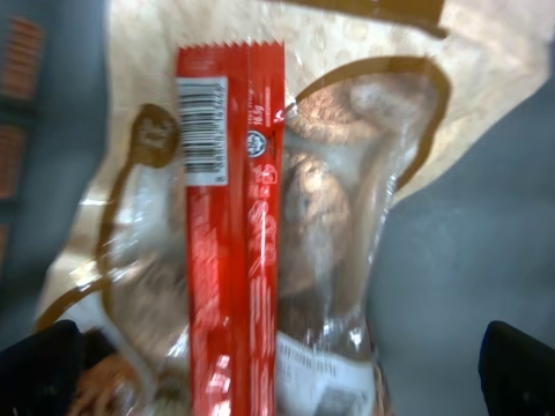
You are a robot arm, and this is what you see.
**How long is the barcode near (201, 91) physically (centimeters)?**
About 3.2 centimeters, I think.

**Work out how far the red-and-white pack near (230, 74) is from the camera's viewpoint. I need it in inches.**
Around 4.3 inches.

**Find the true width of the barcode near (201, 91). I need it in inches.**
Somewhere near 0.5 inches.

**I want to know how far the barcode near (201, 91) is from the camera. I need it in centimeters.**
11.1 centimeters.

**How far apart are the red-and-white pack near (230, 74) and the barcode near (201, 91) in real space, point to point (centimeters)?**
1.0 centimeters

